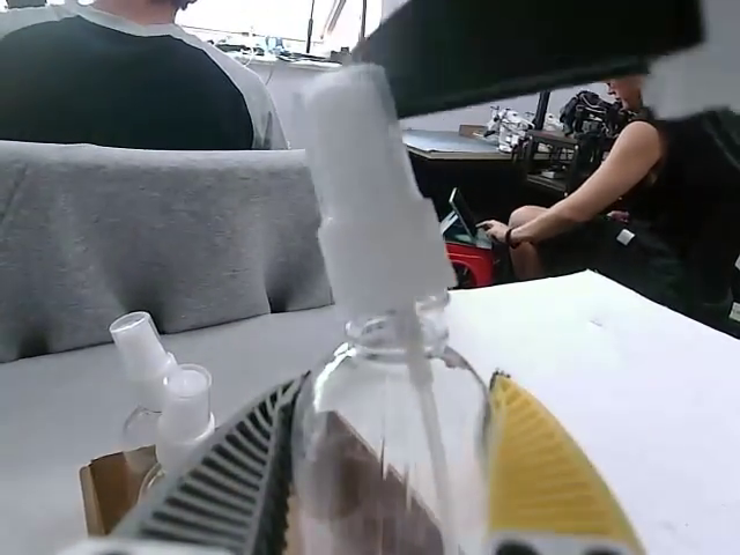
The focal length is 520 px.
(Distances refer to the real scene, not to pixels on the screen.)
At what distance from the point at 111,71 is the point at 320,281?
12.28 inches

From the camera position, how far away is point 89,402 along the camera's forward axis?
0.422 meters

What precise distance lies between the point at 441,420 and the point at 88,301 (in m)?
0.438

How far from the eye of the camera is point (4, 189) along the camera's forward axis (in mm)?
384

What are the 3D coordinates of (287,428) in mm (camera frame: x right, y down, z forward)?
(-16, 29, 103)

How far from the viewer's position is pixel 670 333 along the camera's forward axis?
0.557m

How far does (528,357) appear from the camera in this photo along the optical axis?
507mm

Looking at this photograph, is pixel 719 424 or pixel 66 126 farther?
pixel 66 126

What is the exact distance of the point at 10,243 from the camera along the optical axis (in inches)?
15.78

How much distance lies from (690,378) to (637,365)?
0.146 feet

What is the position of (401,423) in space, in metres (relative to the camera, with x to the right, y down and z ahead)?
(0.006, 0.026, 0.096)

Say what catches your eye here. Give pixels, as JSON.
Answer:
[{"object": "clear bottle", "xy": [393, 464]}]

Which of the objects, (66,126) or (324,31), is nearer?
(66,126)

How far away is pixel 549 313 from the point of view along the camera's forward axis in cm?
59.3

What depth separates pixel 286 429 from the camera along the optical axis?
0.336 feet

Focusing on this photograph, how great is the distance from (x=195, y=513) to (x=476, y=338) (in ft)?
1.565

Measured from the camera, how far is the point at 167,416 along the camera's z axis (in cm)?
21.8
